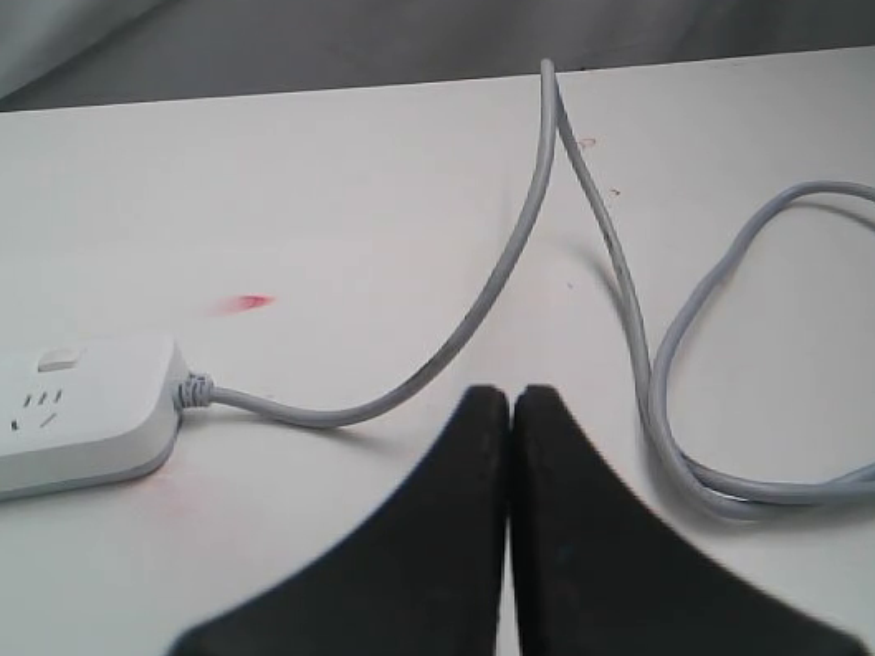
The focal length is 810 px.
forward fingertip travel left to the power strip near (73, 415) ... 197 mm
sensor-to-switch near (65, 357) distance ... 370 mm
lateral move to align with the switch near (65, 357) ... 194 mm to the left
the power strip near (73, 415) left-right relation to gripper ... left
